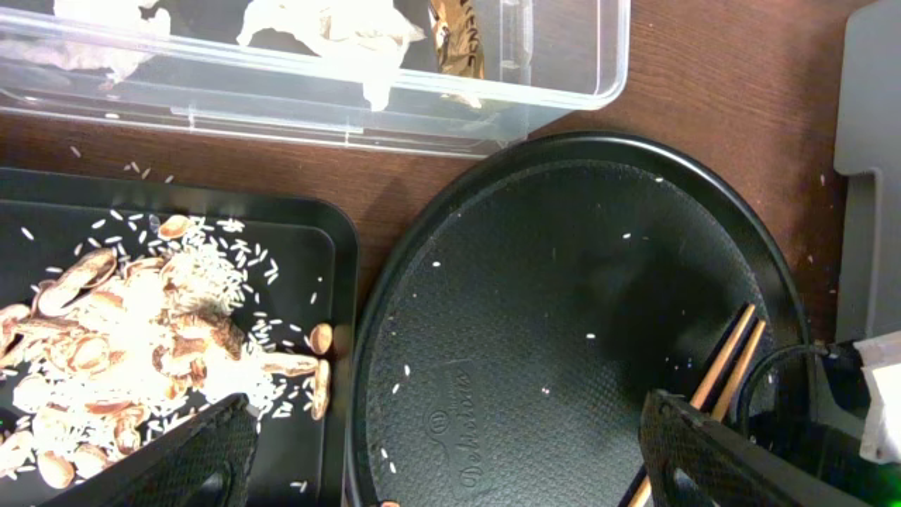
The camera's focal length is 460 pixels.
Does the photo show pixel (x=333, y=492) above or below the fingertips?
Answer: below
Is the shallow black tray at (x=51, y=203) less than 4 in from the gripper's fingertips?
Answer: nope
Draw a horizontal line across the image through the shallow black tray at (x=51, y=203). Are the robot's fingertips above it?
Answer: nope
